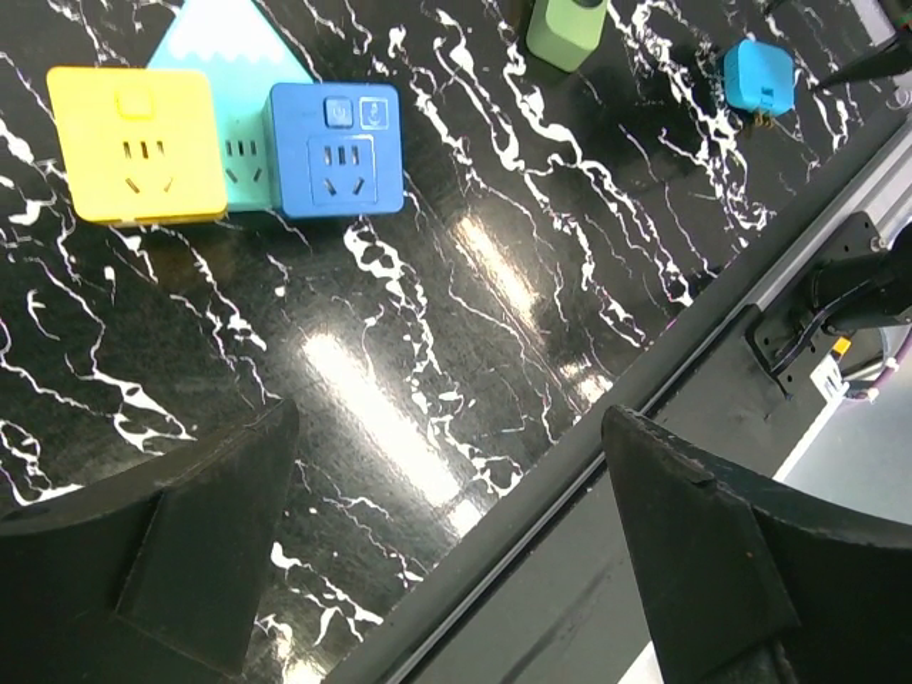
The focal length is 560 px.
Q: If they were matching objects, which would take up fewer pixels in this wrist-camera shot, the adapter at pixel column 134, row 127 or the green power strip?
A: the green power strip
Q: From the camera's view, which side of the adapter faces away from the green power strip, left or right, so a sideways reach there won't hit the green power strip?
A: left
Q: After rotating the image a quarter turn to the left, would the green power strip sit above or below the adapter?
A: above
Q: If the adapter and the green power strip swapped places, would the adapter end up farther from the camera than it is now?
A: yes
